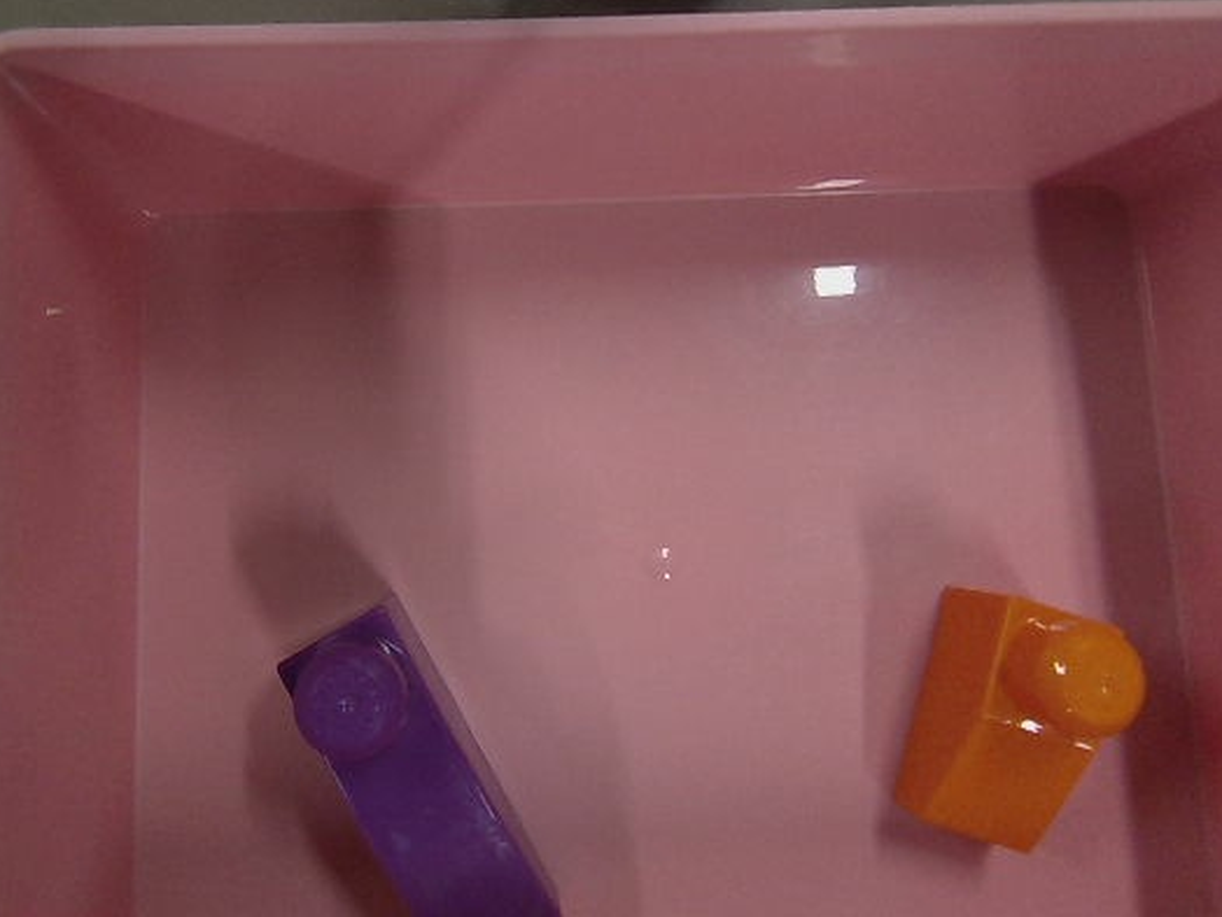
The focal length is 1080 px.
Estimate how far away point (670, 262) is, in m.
0.331
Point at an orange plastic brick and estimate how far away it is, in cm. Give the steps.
Pixel: (1015, 719)
Endpoints: (992, 846), (1053, 606)
Size in the image = √((1053 − 992)² + (846 − 606)²) = 248 px
Real size ≈ 6.6 cm
Depth = focal length × real size ÷ size in the image = 1080 × 6.6 ÷ 248 = 28.7 cm
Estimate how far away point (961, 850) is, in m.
0.304
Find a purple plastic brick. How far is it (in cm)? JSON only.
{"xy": [416, 775], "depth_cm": 27.0}
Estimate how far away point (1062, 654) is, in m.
0.258
